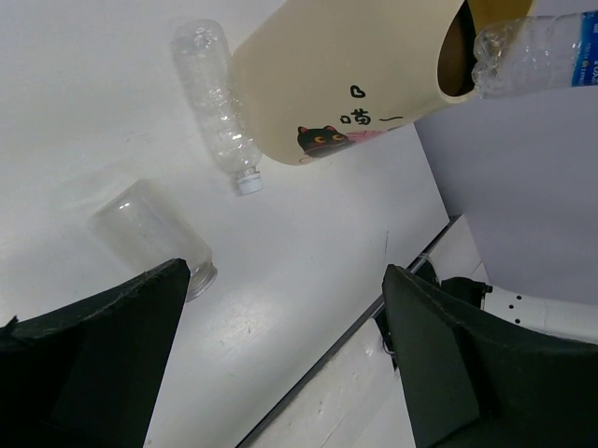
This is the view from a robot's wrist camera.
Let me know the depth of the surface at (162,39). 0.441 m
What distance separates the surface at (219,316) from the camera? 0.450 m
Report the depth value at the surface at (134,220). 0.400 m
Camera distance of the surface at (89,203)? 0.374 m
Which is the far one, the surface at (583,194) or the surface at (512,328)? the surface at (583,194)
